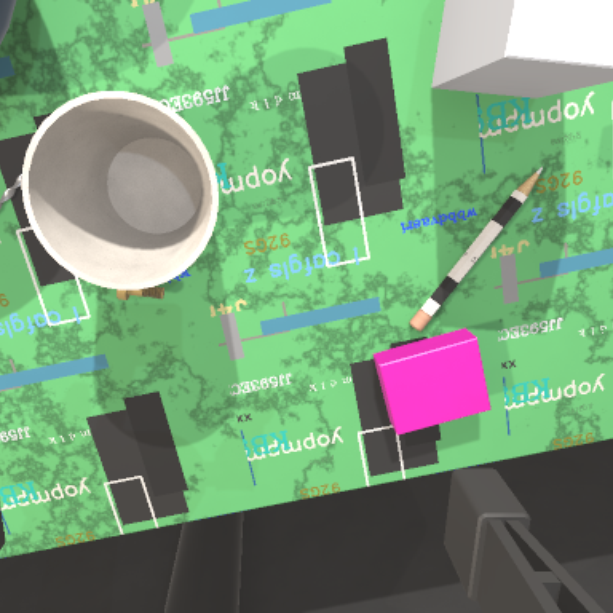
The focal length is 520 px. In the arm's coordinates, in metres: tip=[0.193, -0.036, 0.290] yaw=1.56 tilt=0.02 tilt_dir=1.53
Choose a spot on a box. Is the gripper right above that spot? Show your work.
Box: at (433, 380)
Going straight down, the gripper lands at: (247, 281)
Gap right in the picture ≈ 0.120 m
Gap up in the picture ≈ -0.059 m
Picture right, in the arm's axes = (cos(yaw), sin(yaw)) = (cos(1.56), sin(1.56)) = (0.011, 1.000)
Picture up, in the arm's axes = (-sin(yaw), cos(yaw)) = (-1.000, 0.011)
Move = gap right · picture right + gap up · picture up = 0.120 · (0.011, 1.000) + (-0.059) · (-1.000, 0.011) = (0.060, 0.119) m
Goal = tip + move = (0.193, -0.036) + (0.060, 0.119) = (0.253, 0.083) m
Length of the move = √(0.060² + 0.119²) = 0.133 m
Lined up (within 0.02 m)? 0.133 ≥ 0.02, so no
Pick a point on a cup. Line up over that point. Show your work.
Cup: at (120, 190)
Going straight down, the gripper lands at: (247, 281)
Gap right in the picture ≈ -0.076 m
Gap up in the picture ≈ 0.056 m
Picture right, in the arm's axes = (cos(yaw), sin(yaw)) = (cos(1.56), sin(1.56)) = (0.011, 1.000)
Picture up, in the arm's axes = (-sin(yaw), cos(yaw)) = (-1.000, 0.011)
Move = gap right · picture right + gap up · picture up = -0.076 · (0.011, 1.000) + 0.056 · (-1.000, 0.011) = (-0.057, -0.075) m
Goal = tip + move = (0.193, -0.036) + (-0.057, -0.075) = (0.136, -0.111) m
Length of the move = √((-0.057)² + (-0.075)²) = 0.094 m
Lined up already (within 0.02 m)? 0.094 ≥ 0.02, so no
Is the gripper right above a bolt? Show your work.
Bolt: at (147, 292)
Going straight down, the gripper lands at: (247, 281)
Gap right in the picture ≈ -0.062 m
Gap up in the picture ≈ -0.005 m
Picture right, in the arm's axes = (cos(yaw), sin(yaw)) = (cos(1.56), sin(1.56)) = (0.011, 1.000)
Picture up, in the arm's axes = (-sin(yaw), cos(yaw)) = (-1.000, 0.011)
Move = gap right · picture right + gap up · picture up = -0.062 · (0.011, 1.000) + (-0.005) · (-1.000, 0.011) = (0.004, -0.062) m
Goal = tip + move = (0.193, -0.036) + (0.004, -0.062) = (0.197, -0.098) m
Length of the move = √(0.004² + (-0.062)²) = 0.062 m
Lined up (within 0.02 m)? 0.062 ≥ 0.02, so no
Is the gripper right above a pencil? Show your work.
Pencil: at (473, 253)
Going straight down, the gripper lands at: (247, 281)
Gap right in the picture ≈ 0.141 m
Gap up in the picture ≈ 0.022 m
Picture right, in the arm's axes = (cos(yaw), sin(yaw)) = (cos(1.56), sin(1.56)) = (0.011, 1.000)
Picture up, in the arm's axes = (-sin(yaw), cos(yaw)) = (-1.000, 0.011)
Move = gap right · picture right + gap up · picture up = 0.141 · (0.011, 1.000) + 0.022 · (-1.000, 0.011) = (-0.020, 0.141) m
Goal = tip + move = (0.193, -0.036) + (-0.020, 0.141) = (0.173, 0.105) m
Length of the move = √((-0.020)² + 0.141²) = 0.142 m
Lined up (within 0.02 m)? 0.142 ≥ 0.02, so no
